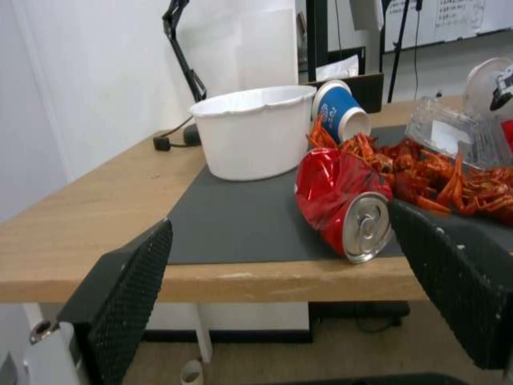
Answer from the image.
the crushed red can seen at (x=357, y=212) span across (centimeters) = 7.6
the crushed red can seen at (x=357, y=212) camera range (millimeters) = 221
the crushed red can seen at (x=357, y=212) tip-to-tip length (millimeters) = 125
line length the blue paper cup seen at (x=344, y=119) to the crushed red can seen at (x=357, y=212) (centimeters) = 27.0
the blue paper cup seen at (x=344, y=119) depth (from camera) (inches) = 18.0
